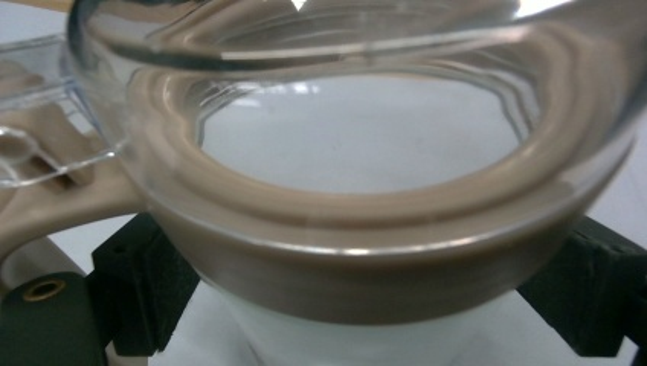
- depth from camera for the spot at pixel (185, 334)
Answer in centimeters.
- About 12.0 centimeters
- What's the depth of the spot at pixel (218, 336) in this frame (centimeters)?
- About 11.9 centimeters
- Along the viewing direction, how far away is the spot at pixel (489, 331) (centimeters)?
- About 10.5 centimeters
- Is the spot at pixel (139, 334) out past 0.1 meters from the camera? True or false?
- False
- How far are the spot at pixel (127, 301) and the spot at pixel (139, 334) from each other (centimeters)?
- About 0.8 centimeters
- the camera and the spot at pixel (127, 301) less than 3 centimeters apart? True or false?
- False
